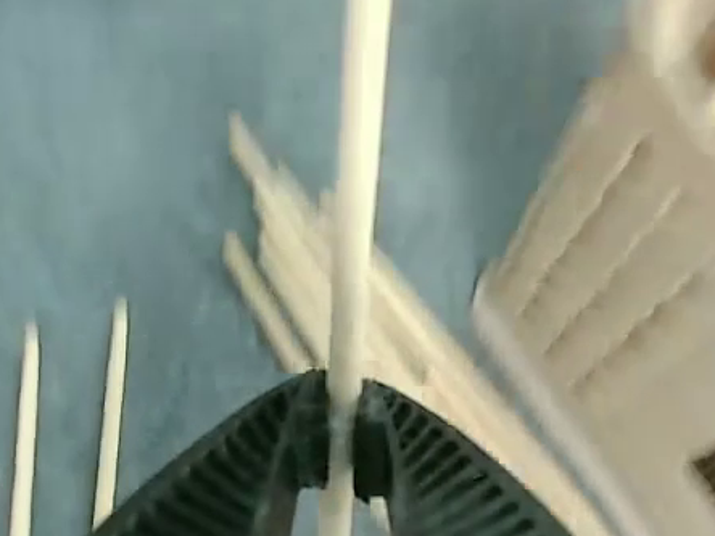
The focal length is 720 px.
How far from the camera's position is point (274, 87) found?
0.327 m

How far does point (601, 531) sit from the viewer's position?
0.853 ft

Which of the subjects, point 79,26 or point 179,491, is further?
point 79,26

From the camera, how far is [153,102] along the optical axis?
317 millimetres

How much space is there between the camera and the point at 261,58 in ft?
1.095

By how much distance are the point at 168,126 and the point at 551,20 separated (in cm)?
19.7

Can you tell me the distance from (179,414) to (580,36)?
0.263 meters

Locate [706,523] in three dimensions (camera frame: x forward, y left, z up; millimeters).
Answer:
(219, -106, -78)

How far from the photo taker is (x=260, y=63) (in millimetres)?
332

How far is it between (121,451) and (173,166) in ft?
0.383

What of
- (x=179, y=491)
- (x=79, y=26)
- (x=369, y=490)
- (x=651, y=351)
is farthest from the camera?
(x=79, y=26)

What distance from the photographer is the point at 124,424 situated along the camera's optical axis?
260 millimetres

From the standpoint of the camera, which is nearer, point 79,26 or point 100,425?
point 100,425

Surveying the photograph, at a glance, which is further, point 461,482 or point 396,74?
point 396,74

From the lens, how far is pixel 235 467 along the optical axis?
100 millimetres

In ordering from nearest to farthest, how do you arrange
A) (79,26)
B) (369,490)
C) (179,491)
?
(179,491), (369,490), (79,26)

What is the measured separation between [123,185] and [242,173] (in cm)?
4.8

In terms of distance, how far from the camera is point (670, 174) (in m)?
0.166

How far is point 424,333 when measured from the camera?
0.935ft

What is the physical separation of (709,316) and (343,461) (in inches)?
4.08

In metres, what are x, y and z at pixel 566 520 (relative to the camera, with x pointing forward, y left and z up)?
(0.261, -0.075, -0.091)

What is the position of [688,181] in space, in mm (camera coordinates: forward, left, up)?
(161, -75, 20)

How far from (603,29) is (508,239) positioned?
13.7 cm
